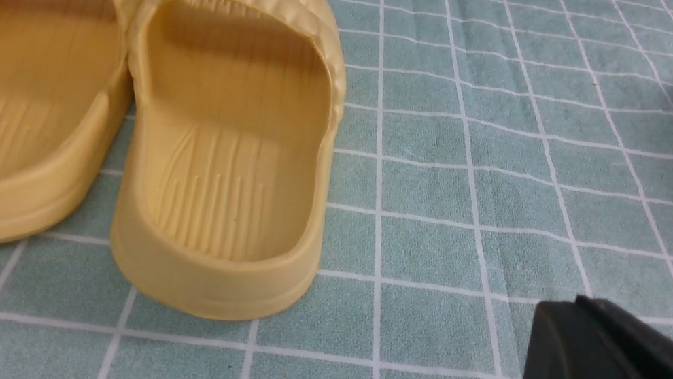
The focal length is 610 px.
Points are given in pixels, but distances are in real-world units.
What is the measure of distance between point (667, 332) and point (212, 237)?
196mm

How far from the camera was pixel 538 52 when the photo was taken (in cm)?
41.7

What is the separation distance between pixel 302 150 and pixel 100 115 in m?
0.09

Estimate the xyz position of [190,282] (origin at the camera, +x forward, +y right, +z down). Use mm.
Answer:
(214, -51, 33)

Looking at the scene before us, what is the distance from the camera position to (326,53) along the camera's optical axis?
0.909 ft

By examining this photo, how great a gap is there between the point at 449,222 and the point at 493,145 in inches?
2.66

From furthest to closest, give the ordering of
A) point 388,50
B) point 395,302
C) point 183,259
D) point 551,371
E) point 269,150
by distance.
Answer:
point 388,50 > point 269,150 > point 395,302 > point 183,259 > point 551,371

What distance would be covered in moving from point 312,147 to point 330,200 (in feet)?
0.09

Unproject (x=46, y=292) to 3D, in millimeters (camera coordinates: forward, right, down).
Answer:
(231, -109, 39)

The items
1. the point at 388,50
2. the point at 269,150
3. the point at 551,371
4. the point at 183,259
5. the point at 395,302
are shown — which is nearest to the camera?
the point at 551,371

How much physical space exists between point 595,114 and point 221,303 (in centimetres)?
26.7

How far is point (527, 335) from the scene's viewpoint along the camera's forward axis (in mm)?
250

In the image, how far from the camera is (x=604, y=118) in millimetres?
374

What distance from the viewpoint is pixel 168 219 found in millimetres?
241

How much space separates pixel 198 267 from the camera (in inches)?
8.34

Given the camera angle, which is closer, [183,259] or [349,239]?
[183,259]

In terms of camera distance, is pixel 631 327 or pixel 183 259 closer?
pixel 631 327

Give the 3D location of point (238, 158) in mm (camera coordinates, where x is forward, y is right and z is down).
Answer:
(276, -44, -14)

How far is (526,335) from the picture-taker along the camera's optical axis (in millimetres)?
250

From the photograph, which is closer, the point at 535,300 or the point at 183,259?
the point at 183,259

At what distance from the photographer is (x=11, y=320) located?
0.22 metres

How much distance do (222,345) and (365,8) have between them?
0.903 ft

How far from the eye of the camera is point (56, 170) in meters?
0.24
